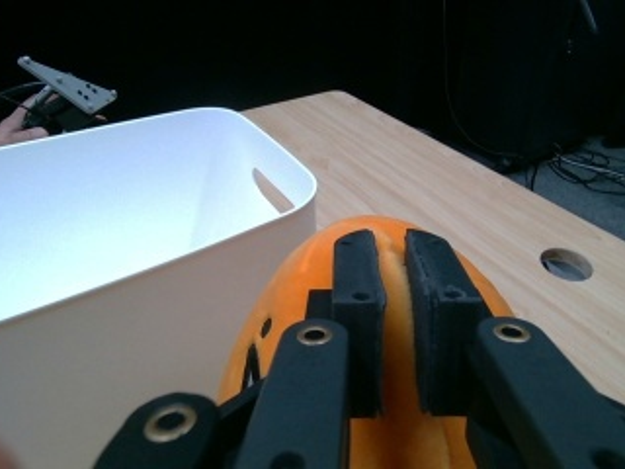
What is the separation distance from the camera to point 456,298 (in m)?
0.075

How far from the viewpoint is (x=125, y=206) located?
36.6 centimetres

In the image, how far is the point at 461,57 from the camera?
1616 millimetres

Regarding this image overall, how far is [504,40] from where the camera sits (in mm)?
1486

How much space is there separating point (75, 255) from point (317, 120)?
0.441 metres

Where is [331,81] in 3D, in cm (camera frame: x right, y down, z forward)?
(7.8, -61.3, 169.4)

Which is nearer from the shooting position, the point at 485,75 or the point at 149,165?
the point at 149,165

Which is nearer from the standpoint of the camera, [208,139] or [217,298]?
[217,298]

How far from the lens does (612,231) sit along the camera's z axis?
1.457m

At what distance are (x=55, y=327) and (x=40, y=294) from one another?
0.200 meters

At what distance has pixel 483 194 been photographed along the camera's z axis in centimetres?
50.7

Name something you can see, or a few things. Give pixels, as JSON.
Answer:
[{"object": "orange fabric", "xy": [305, 264]}]

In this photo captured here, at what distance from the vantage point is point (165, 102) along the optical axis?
142.2cm

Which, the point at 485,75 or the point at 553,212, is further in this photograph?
the point at 485,75

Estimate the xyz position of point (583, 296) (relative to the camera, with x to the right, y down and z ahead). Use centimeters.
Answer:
(25.0, 5.7, 37.0)

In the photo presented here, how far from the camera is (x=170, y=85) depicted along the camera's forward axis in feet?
4.598

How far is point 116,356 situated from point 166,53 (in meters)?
1.319

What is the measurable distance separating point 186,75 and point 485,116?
1.142 m
